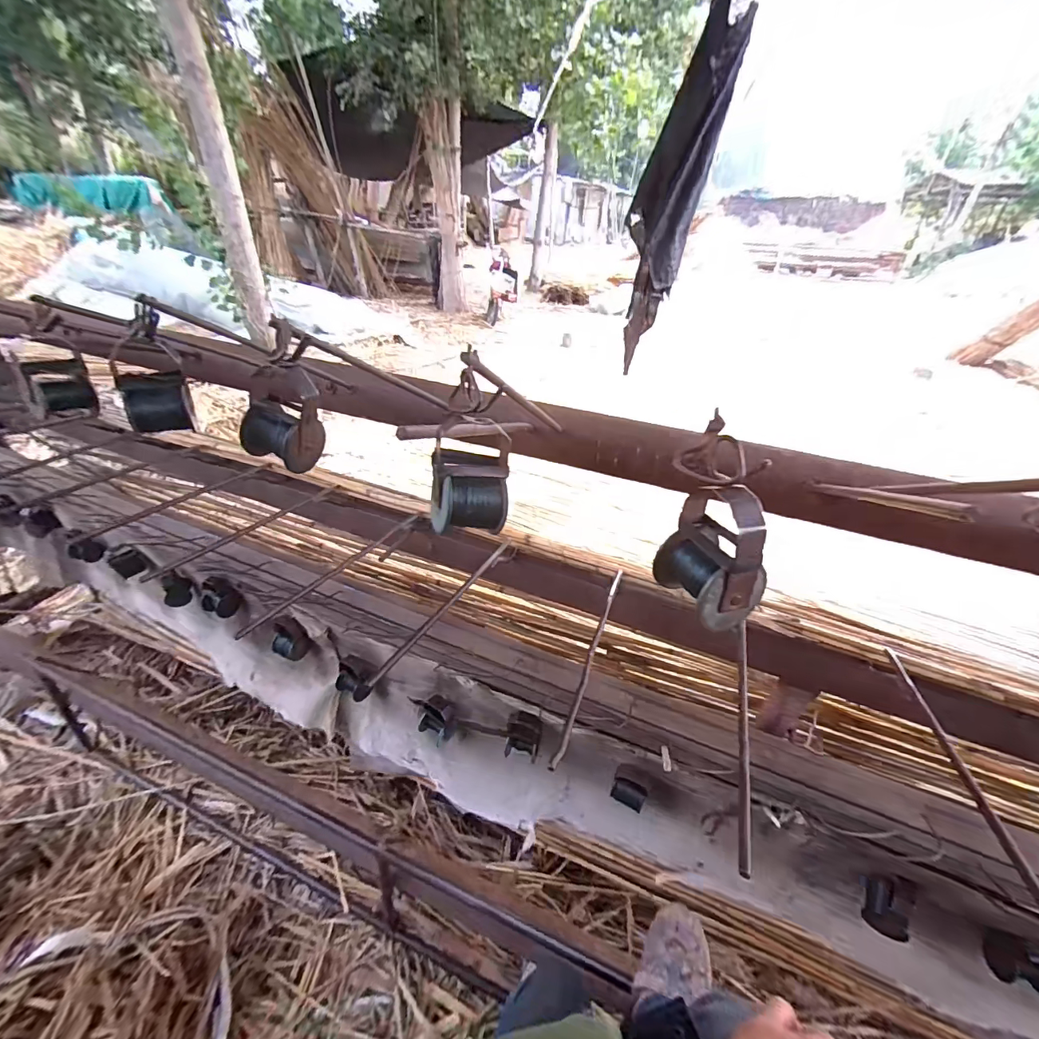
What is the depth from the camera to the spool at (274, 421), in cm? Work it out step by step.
Edge pixels: (293, 364), (294, 473)
Physical span across the line of sight ≈ 8.8 cm
Span in pixels = sqrt((294 - 293)^2 + (473 - 364)^2) = 109 px
Focal length ≈ 440 px
Distance from the camera = focal length * physical span / span in pixels = 440 * 8.8 / 109 = 35.5 cm
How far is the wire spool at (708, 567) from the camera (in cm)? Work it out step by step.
Edge pixels: (710, 486), (711, 631)
Physical span across the line of sight ≈ 8.1 cm
Span in pixels = sqrt((711 - 710)^2 + (631 - 486)^2) = 145 px
Distance from the camera = focal length * physical span / span in pixels = 440 * 8.1 / 145 = 24.6 cm
